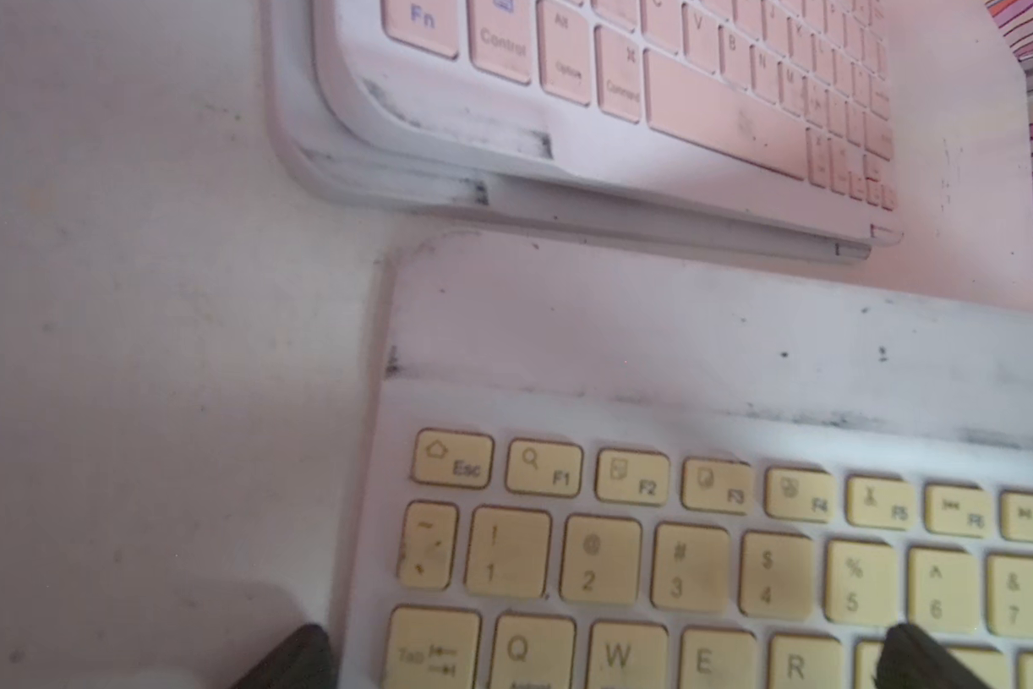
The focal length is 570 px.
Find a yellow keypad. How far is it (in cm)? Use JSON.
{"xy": [631, 476], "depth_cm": 10.9}
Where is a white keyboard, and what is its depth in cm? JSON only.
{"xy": [609, 14], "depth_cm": 13.3}
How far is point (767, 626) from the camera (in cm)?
11.1
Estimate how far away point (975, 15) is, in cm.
45.1
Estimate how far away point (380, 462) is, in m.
0.10
